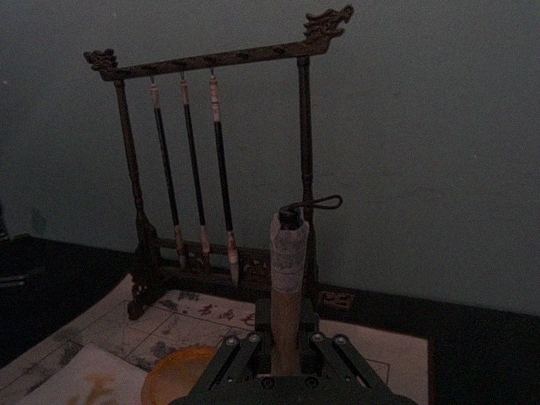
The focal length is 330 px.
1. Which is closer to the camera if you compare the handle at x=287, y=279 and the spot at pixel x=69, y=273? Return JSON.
{"result": "handle at x=287, y=279"}
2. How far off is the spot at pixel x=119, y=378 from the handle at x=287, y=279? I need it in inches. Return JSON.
{"result_in": 13.8}
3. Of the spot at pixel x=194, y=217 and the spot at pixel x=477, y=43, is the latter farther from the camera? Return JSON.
{"result": false}
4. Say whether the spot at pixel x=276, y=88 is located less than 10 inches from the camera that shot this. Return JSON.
{"result": false}
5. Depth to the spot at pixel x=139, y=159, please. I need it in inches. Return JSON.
{"result_in": 24.4}
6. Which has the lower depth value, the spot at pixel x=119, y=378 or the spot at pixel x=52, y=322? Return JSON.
{"result": "spot at pixel x=119, y=378"}
